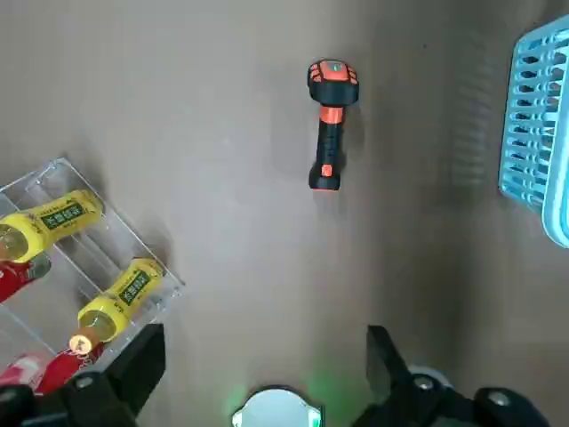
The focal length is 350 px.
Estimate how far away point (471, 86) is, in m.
0.545
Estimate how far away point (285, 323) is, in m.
0.676
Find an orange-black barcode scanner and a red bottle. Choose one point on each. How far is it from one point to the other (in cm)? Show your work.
Orange-black barcode scanner: at (332, 80), depth: about 46.9 cm
Red bottle: at (16, 276), depth: about 49.8 cm
Offset across the image: about 53.1 cm
Depth offset = 49.8 - 46.9 = 2.9 cm
Total distance = sqrt(offset across the image^2 + depth offset^2) = sqrt(53.1^2 + 2.9^2) = 53.2 cm
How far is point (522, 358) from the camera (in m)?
0.693
